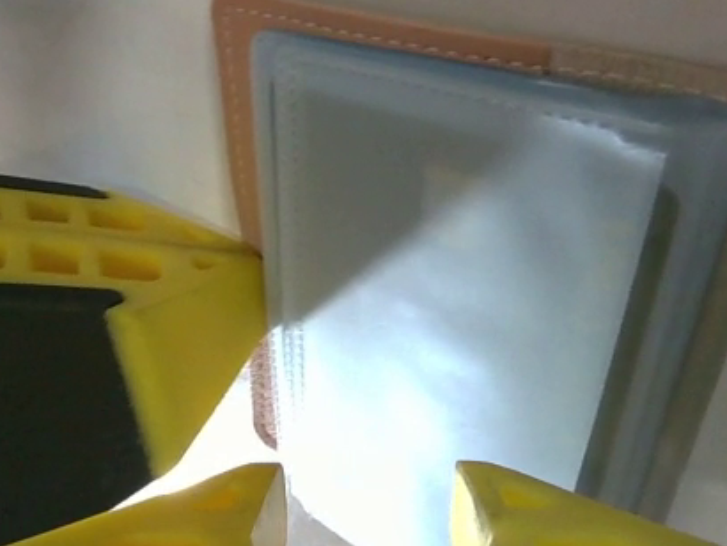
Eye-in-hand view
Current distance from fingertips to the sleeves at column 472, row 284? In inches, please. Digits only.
1.3

